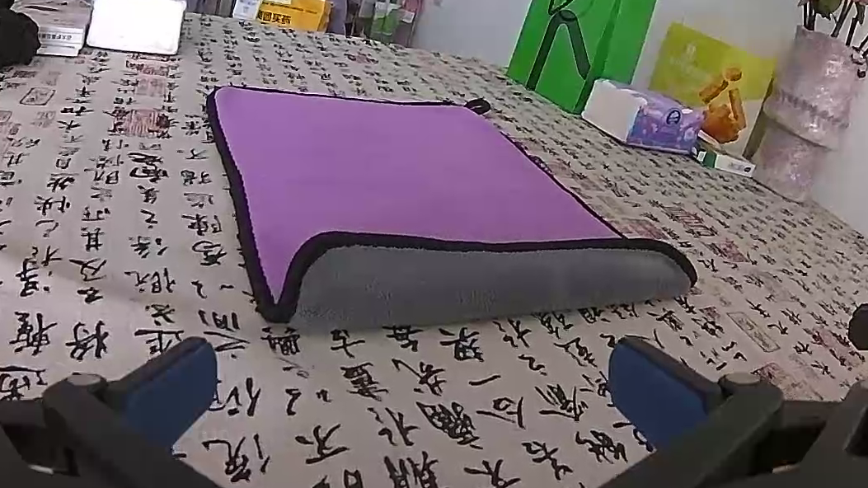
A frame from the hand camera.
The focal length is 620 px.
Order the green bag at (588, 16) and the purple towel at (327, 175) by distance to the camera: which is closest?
The purple towel is closest.

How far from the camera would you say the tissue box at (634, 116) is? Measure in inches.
29 in from the camera.

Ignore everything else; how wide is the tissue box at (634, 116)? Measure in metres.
Close to 0.07 m.

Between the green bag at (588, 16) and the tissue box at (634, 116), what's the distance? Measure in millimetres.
Roughly 181 mm in a straight line.

